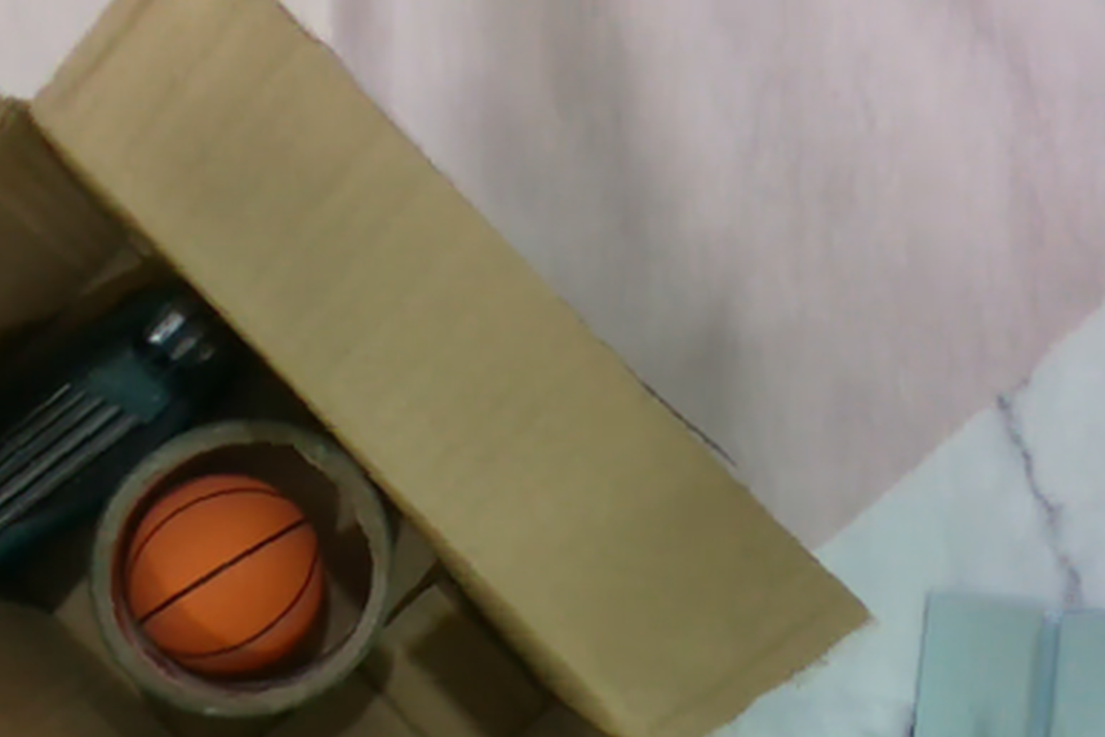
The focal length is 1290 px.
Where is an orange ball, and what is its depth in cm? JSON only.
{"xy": [226, 569], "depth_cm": 36.4}
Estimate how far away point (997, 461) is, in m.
0.43
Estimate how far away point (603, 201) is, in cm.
42.7
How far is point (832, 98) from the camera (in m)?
0.43
